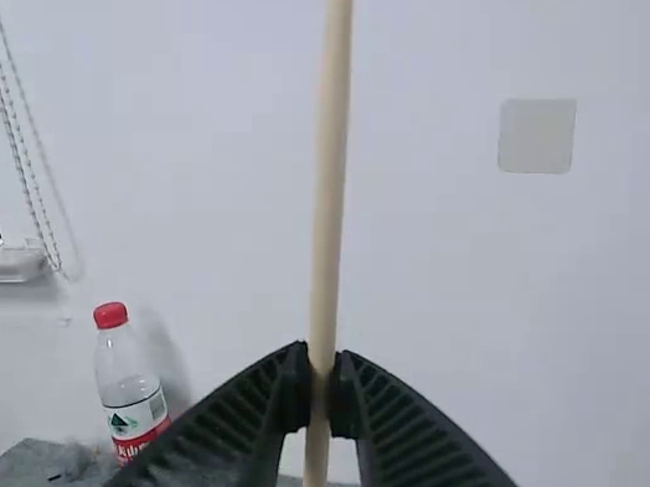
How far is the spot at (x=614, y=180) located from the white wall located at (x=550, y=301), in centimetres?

11

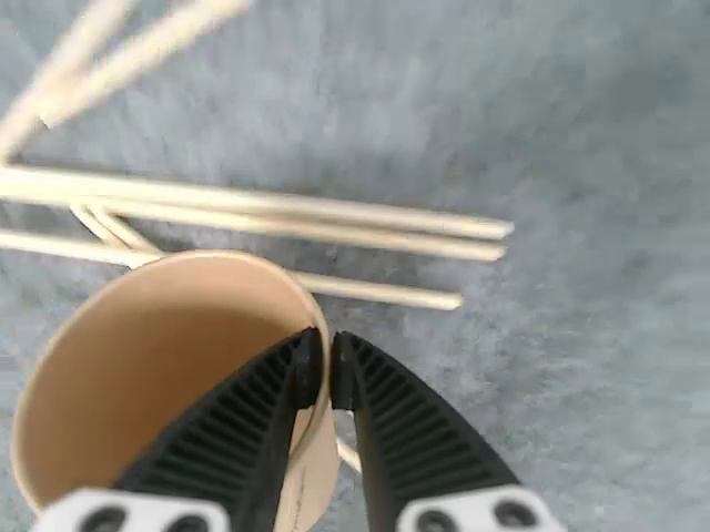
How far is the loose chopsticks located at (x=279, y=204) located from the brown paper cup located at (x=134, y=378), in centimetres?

8

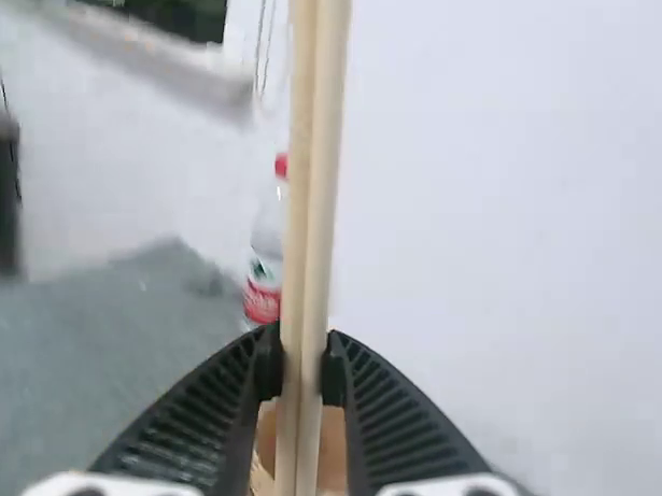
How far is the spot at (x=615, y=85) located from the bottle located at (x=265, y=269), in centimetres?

35

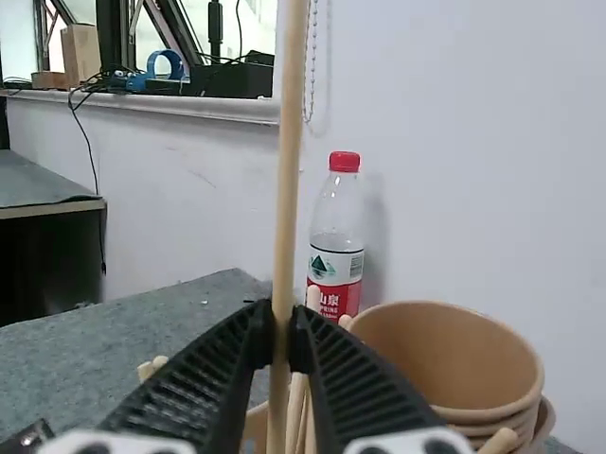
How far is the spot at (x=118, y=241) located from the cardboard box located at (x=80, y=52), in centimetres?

67

